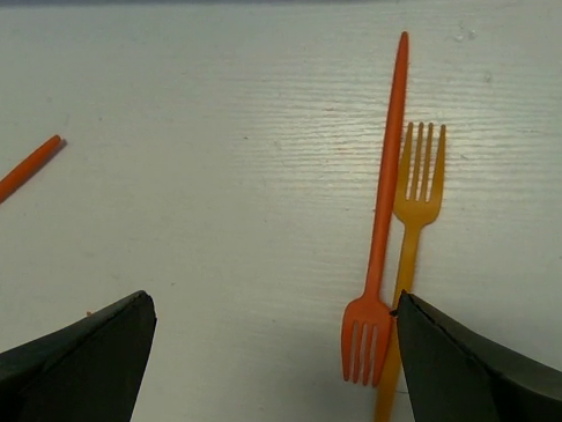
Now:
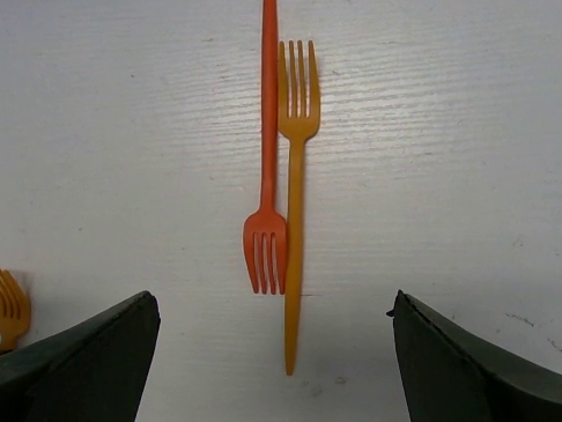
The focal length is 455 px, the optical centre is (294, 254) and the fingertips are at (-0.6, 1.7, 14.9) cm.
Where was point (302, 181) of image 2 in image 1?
[413, 270]
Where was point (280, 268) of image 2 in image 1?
[377, 361]
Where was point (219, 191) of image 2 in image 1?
[320, 266]
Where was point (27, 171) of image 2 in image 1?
[129, 220]
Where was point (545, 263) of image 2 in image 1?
out of view
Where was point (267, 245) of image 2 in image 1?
[367, 335]
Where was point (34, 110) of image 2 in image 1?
[144, 161]
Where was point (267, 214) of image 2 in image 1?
[371, 302]
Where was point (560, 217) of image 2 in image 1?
out of view
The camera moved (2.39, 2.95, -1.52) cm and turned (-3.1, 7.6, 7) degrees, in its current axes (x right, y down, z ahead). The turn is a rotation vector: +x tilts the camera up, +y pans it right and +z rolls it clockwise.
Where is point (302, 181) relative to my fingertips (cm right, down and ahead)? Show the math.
In image 1: (413, 270)
Lens distortion: small
Corrected for the turn = (413, 270) rotated by (3.1, -7.6, -7) degrees = (350, 235)
Disparity in y = 235 − 181 = 54 px
Pixels from centre = 235 − 254 = -19 px
Depth = (focal length × move down − pixels from centre × move ahead) / disparity = (455 × 2.95 − (-19) × (-1.52)) / 54 = (1342.25 − 28.88) / 54 = 1313.37 / 54 = 24.3 cm
Right of the camera = (x − centre x) × depth / focal length = (302 − 294) × 24.3 / 455 = 0.4 cm
Down from the camera = (y − centre y) × depth / focal length = (181 − 254) × 24.3 / 455 = -3.9 cm
From the fingertips = (right, down, depth) − fingertips = (0.4, -3.9, 24.3) − (-0.6, 1.7, 14.9) = (1.0, -5.6, 9.4) cm
Between the fingers? no
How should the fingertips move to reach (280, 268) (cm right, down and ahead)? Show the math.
In image 1: (377, 361)
Lens distortion: small
Corrected for the turn = (377, 361) rotated by (3.1, -7.6, -7) degrees = (326, 327)
Disparity in y = 327 − 268 = 59 px
Pixels from centre = 327 − 254 = 73 px
Depth = (focal length × move down − pixels from centre × move ahead) / disparity = (455 × 2.95 − 73 × (-1.52)) / 59 = (1342.25 − (-110.96)) / 59 = 1453.21 / 59 = 24.6 cm
Right of the camera = (x − centre x) × depth / focal length = (280 − 294) × 24.6 / 455 = -0.8 cm
Down from the camera = (y − centre y) × depth / focal length = (268 − 254) × 24.6 / 455 = 0.8 cm
From the fingertips = (right, down, depth) − fingertips = (-0.8, 0.8, 24.6) − (-0.6, 1.7, 14.9) = (-0.2, -0.9, 9.7) cm
Between the fingers? no
